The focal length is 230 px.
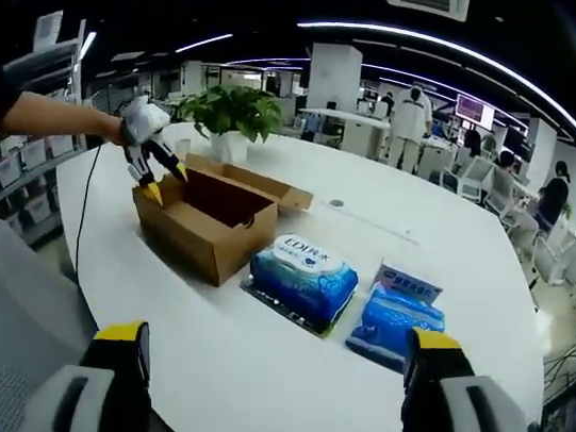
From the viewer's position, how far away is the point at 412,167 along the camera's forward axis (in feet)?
8.309

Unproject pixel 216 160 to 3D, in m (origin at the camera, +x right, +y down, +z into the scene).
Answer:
(-0.278, -0.221, 0.833)

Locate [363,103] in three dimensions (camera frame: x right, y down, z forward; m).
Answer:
(1.872, -2.760, 4.808)

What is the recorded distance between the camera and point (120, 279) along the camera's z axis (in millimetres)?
304

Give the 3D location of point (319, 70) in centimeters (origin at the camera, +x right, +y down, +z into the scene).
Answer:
(82.3, -359.5, 467.8)

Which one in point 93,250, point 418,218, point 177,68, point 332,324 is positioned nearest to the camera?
point 332,324

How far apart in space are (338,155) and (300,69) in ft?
18.426

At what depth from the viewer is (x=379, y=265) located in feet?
1.345

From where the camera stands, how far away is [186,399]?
0.173 meters

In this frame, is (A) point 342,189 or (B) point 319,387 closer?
(B) point 319,387

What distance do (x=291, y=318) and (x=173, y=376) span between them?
181mm

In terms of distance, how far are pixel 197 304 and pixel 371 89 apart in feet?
22.932

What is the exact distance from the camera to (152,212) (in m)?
0.368

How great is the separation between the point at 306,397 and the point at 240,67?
268.02 inches

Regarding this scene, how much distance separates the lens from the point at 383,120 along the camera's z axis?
14.795 ft

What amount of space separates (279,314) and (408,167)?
284.8cm

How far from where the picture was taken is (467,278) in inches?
15.01

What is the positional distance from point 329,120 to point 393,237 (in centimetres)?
427.6

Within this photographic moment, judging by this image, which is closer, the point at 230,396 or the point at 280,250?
the point at 230,396

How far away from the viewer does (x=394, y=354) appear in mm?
228

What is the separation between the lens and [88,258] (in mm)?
325

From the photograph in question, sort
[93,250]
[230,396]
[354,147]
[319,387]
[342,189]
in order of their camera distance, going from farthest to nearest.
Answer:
[354,147] → [342,189] → [93,250] → [319,387] → [230,396]

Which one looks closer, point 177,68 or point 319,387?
point 319,387
